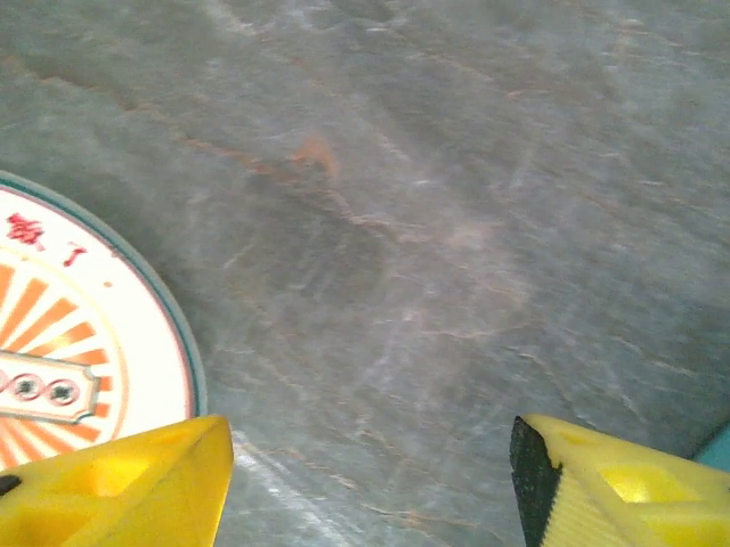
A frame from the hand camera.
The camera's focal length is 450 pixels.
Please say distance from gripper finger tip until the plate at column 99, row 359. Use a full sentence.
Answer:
The plate at column 99, row 359 is located 0.133 meters from the end effector's fingertips.
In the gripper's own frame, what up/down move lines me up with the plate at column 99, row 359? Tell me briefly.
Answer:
Move 0.035 meters down.
